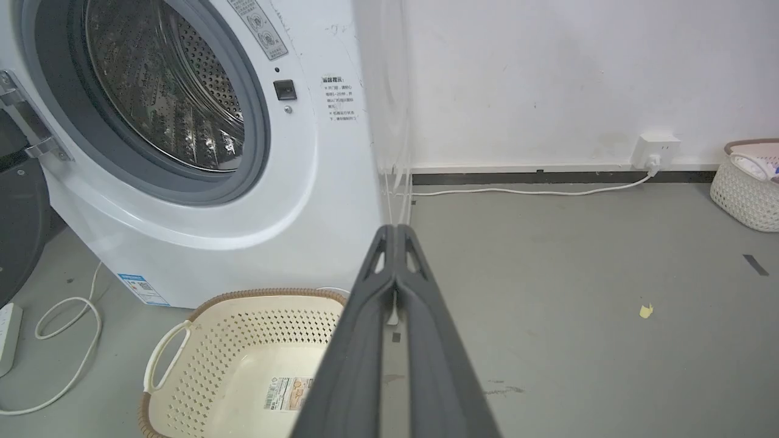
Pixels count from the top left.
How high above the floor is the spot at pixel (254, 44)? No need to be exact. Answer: 531 millimeters
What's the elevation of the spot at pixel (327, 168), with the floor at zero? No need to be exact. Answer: 390 millimeters
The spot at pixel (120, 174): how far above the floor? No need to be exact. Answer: 374 millimeters
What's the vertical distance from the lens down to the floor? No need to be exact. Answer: 576 millimeters
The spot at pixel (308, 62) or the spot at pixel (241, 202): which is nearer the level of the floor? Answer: The spot at pixel (241, 202)
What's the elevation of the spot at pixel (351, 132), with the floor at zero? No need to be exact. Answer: 436 millimeters
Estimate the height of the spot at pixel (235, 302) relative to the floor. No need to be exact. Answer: 141 millimeters
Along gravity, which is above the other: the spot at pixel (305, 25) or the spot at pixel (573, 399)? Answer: The spot at pixel (305, 25)
